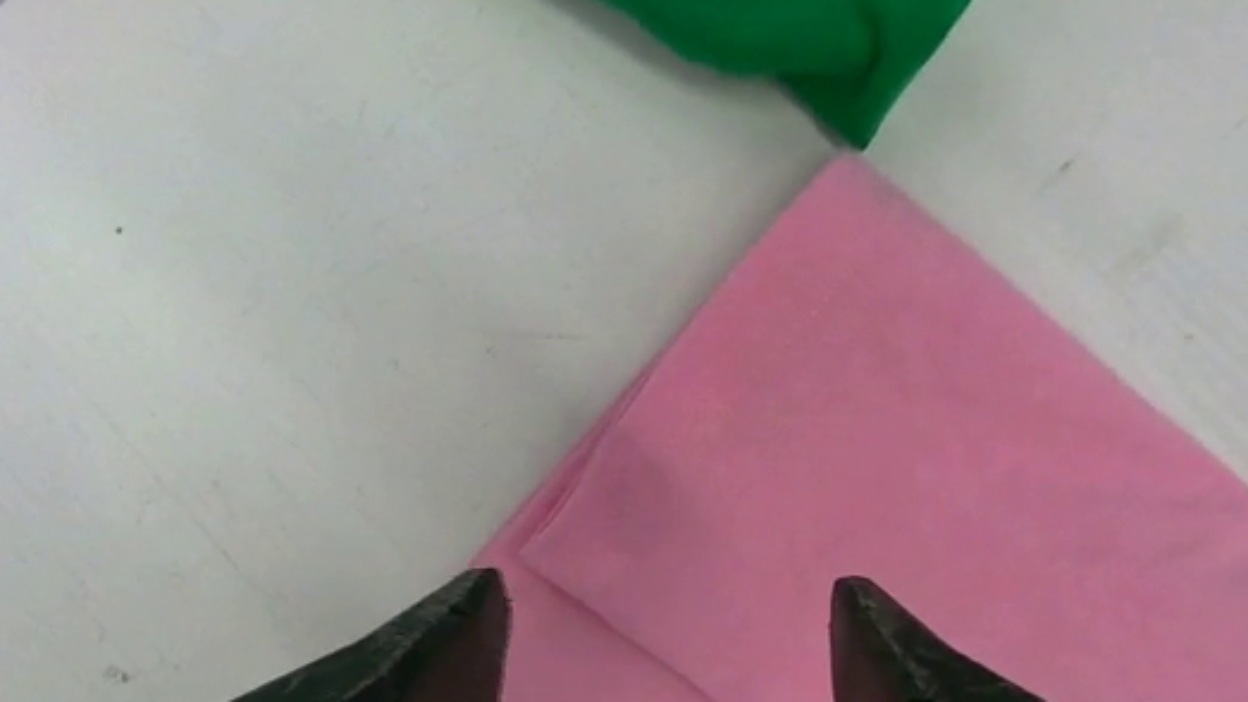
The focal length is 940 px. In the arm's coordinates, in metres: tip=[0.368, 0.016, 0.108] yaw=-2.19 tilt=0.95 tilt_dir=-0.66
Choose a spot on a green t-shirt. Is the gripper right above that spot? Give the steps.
Green t-shirt: at (836, 3)
Where the gripper would land: (663, 579)
Error right in the picture ≈ 0.039 m
Error up in the picture ≈ 0.130 m
Picture right, in the arm's axes = (cos(yaw), sin(yaw)) = (cos(-2.19), sin(-2.19)) = (-0.580, -0.814)
Picture up, in the arm's axes = (-sin(yaw), cos(yaw)) = (0.814, -0.580)
Move = error right * picture right + error up * picture up = 0.039 * (-0.580, -0.814) + 0.130 * (0.814, -0.580) = (0.083, -0.107) m
Target = tip + move = (0.368, 0.016) + (0.083, -0.107) = (0.451, -0.091) m
Length of the move = sqrt(0.083^2 + (-0.107)^2) = 0.135 m
Lined up (within 0.02 m)? 0.135 >= 0.02, so no
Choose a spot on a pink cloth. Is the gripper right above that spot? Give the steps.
Pink cloth: at (872, 411)
Where the gripper would land: (663, 579)
Error right in the picture ≈ 0.055 m
Error up in the picture ≈ 0.043 m
Picture right, in the arm's axes = (cos(yaw), sin(yaw)) = (cos(-2.19), sin(-2.19)) = (-0.580, -0.814)
Picture up, in the arm's axes = (-sin(yaw), cos(yaw)) = (0.814, -0.580)
Move = error right * picture right + error up * picture up = 0.055 * (-0.580, -0.814) + 0.043 * (0.814, -0.580) = (0.003, -0.070) m
Target = tip + move = (0.368, 0.016) + (0.003, -0.070) = (0.371, -0.054) m
Length of the move = sqrt(0.003^2 + (-0.070)^2) = 0.070 m
Lined up (within 0.02 m)? 0.070 >= 0.02, so no
